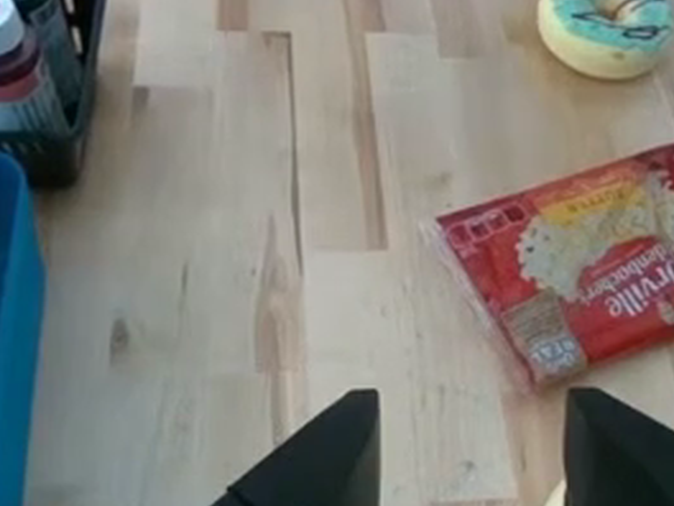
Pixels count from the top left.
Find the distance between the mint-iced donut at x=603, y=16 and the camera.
480 millimetres

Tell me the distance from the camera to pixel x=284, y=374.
377 millimetres

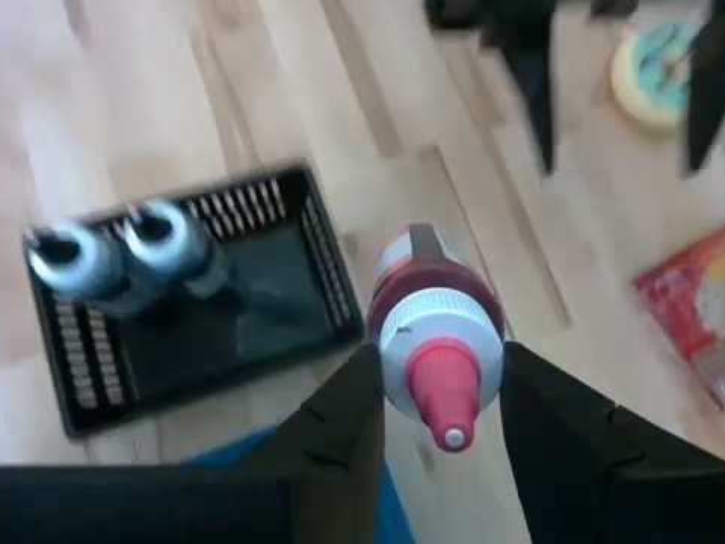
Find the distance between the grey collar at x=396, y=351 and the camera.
98 millimetres

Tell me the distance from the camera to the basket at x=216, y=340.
311 millimetres

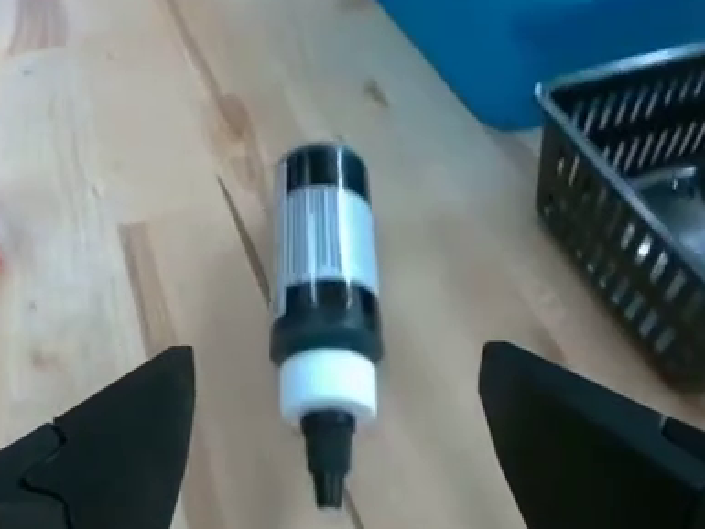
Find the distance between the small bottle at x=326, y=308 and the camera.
168 millimetres

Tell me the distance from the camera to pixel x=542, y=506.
89 millimetres

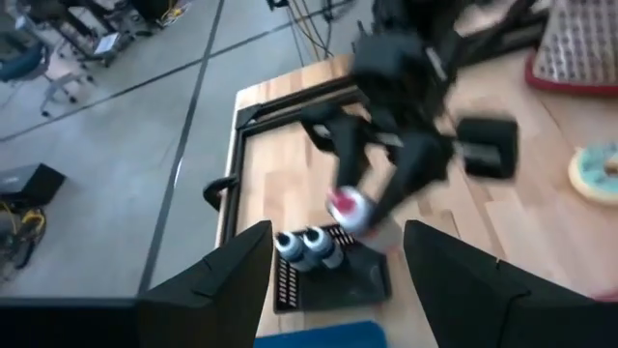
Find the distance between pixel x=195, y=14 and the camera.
3808 millimetres

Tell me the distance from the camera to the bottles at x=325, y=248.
398 millimetres

